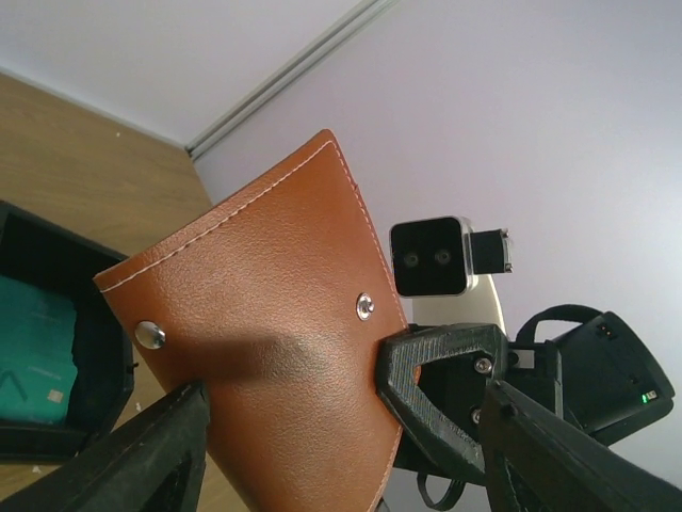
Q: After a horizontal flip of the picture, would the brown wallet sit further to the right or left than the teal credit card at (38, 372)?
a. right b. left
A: b
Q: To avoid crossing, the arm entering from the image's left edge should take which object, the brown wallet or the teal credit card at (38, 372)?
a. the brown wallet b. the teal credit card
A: b
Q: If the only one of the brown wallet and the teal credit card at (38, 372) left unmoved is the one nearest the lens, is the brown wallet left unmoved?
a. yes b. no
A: a
